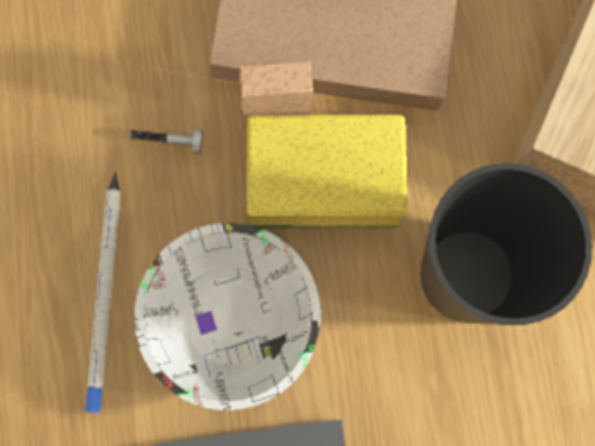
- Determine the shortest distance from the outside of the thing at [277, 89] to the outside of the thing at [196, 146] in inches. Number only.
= 1
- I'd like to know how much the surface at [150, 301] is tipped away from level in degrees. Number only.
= 66
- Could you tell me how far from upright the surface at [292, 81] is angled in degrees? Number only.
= 88
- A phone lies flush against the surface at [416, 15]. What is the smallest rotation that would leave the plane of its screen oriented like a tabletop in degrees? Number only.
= 0
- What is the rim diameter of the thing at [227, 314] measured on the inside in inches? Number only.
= 3
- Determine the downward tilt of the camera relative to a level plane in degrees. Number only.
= 79
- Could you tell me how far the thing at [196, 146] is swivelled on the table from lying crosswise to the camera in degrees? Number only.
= 6
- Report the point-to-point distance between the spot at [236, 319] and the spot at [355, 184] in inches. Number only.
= 4
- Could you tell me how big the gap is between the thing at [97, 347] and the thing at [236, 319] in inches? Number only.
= 1
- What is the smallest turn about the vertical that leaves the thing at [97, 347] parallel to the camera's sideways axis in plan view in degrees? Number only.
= 87
